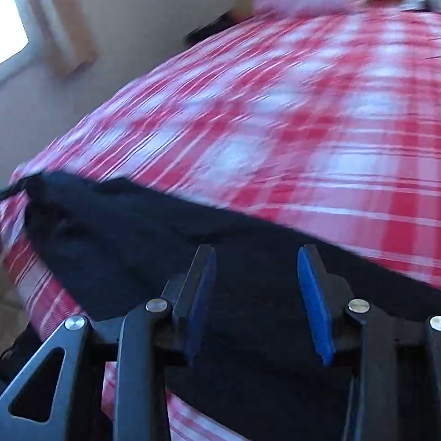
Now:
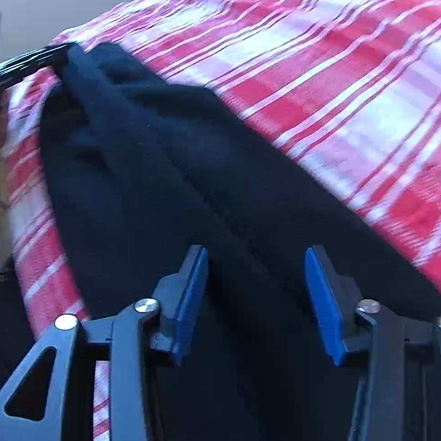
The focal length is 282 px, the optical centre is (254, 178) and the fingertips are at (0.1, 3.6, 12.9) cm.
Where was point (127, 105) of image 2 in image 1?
[93, 193]
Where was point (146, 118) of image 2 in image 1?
[109, 198]
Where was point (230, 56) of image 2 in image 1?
[139, 157]
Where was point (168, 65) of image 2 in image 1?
[102, 174]
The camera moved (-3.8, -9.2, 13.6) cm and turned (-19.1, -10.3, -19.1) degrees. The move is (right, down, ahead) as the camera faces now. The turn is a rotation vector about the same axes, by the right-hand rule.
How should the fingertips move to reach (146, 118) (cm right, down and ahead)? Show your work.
Match in image 1: (109, 198)
Lens distortion: large, but it has little effect on this depth
Corrected for the turn = (109, 198) rotated by (19.1, 10.3, 19.1) degrees = (178, 65)
Shift in y = 65 - 118 = -53 px
Pixels from centre = 65 - 178 = -113 px
Depth = (focal length × move down - pixels from centre × move ahead) / shift = (282 × (-9.2) - (-113) × 13.6) / (-53) = (-2594.4 - (-1536.8)) / (-53) = -1057.6 / (-53) = 20.0 cm
Right of the camera ≈ -8.2 cm
Down from the camera ≈ -4.5 cm
From the fingertips = (right, down, depth) - fingertips = (-8.2, -4.5, 20.0) - (0.1, 3.6, 12.9) = (-8.3, -8.1, 7.1) cm
Would closing now pinch that exact spot? no
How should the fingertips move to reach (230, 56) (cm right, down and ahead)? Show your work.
Match in image 1: (139, 157)
Lens distortion: too large to triangulate
Depth by eye ≈ 27.0 cm
Right of the camera ≈ -2.4 cm
Down from the camera ≈ -12.6 cm
From the fingertips = (right, down, depth) - fingertips = (-2.4, -12.6, 27.0) - (0.1, 3.6, 12.9) = (-2.5, -16.2, 14.1) cm
Would closing now pinch that exact spot? no
